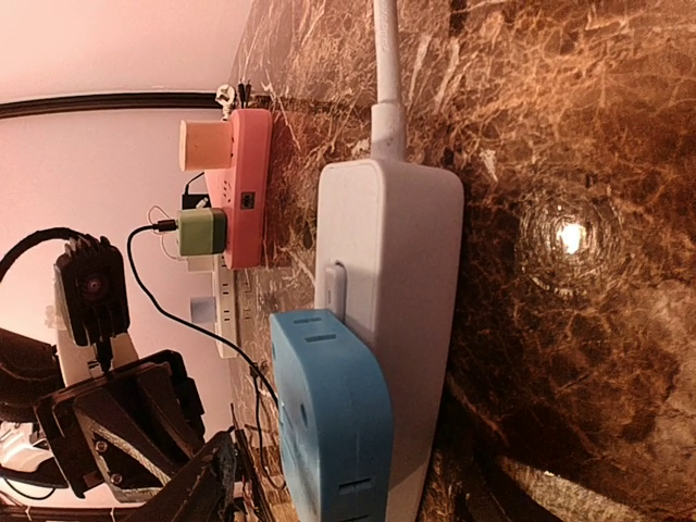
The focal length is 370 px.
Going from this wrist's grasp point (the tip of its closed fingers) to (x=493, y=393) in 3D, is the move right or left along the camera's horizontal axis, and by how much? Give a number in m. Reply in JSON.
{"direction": "right", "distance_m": 0.040}

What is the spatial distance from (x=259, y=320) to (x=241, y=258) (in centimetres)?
7.4

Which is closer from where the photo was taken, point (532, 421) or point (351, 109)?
point (532, 421)

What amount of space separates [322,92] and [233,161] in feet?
0.46

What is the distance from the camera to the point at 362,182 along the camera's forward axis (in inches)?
3.50

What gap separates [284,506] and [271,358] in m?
0.17

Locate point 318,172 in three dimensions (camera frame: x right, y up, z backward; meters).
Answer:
(-0.011, 0.048, -0.198)

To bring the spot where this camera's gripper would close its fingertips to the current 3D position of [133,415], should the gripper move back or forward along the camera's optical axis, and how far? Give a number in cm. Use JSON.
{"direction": "forward", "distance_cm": 5.8}

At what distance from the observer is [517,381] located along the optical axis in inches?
3.10

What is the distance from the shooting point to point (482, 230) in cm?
9.0

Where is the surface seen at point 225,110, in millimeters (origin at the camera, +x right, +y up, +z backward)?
(-179, 241, -544)

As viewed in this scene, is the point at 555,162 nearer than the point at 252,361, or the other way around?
the point at 555,162

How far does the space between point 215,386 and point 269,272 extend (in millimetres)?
619

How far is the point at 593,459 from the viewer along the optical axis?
5.7 centimetres

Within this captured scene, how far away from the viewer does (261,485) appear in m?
0.48

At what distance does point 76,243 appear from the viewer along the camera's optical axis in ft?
0.49

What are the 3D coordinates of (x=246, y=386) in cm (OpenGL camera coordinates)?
(-13.7, -18.6, -52.4)

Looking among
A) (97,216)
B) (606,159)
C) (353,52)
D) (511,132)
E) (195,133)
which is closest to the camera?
(606,159)

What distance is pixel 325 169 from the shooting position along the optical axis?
0.11m

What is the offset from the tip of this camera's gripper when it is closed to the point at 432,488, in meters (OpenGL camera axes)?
(0.032, -0.026, -0.015)

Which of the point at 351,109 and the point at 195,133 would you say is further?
the point at 195,133

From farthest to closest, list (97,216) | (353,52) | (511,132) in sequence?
(97,216) > (353,52) > (511,132)

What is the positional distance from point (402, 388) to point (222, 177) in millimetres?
294

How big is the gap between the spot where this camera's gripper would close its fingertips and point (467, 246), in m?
0.07

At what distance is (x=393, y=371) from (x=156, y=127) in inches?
33.62

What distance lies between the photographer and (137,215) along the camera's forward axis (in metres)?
0.74

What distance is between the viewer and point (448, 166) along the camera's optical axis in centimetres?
10.0
